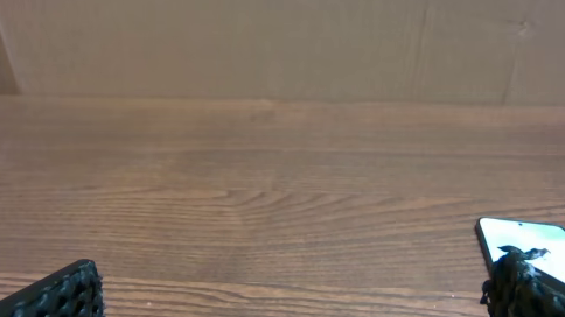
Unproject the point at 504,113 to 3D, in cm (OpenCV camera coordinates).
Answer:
(33.5, -6.8, 56.4)

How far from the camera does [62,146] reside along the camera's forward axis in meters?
0.500

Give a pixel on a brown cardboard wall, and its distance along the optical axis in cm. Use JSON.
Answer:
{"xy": [284, 16], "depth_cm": 55.8}

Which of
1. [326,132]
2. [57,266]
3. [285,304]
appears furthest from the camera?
[326,132]

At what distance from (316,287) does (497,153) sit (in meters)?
0.311

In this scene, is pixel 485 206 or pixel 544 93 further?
pixel 544 93

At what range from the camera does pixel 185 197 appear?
40.2 cm

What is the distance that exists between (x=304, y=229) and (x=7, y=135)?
0.447 m

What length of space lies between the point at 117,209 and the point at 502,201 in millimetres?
394

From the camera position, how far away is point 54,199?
40.1 cm

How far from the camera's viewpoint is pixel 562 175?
16.72 inches

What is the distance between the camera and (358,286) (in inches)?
11.86

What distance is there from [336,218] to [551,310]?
302 mm

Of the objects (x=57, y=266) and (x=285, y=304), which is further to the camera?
(x=57, y=266)

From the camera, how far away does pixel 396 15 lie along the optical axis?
0.545m

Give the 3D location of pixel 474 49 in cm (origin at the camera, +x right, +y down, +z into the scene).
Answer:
(28.9, -16.4, 56.2)

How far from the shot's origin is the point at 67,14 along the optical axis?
579 millimetres

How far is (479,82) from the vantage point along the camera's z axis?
58.7cm
